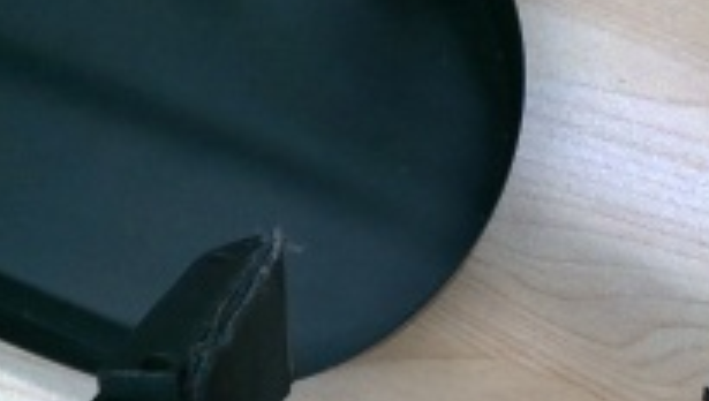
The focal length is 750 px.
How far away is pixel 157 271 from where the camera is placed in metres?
0.210

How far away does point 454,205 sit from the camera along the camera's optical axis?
0.204 m

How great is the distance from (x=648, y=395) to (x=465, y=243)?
0.064 m

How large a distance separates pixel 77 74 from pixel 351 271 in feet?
0.314

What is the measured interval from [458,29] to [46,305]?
0.445 ft

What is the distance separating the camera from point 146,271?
210 millimetres

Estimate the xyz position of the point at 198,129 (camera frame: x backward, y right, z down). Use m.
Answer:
(-0.217, -0.042, -0.019)

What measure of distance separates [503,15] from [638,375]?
10.5 centimetres

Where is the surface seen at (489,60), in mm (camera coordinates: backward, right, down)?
(-210, 38, -39)

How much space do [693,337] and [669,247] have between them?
0.025 m

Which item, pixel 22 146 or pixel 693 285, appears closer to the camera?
pixel 693 285

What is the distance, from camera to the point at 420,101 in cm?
21.1

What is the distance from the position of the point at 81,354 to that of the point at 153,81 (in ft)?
0.254

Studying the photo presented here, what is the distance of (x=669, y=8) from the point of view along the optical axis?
21.1 cm

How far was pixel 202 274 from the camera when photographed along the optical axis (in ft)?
0.308

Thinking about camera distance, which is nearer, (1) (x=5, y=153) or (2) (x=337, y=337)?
(2) (x=337, y=337)

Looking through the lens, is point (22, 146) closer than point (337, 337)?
No

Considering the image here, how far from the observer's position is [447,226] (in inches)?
8.00

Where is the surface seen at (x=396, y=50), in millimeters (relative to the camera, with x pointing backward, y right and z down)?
(-215, 13, -42)

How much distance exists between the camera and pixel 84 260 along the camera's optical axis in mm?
213

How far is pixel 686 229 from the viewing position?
19.8 cm
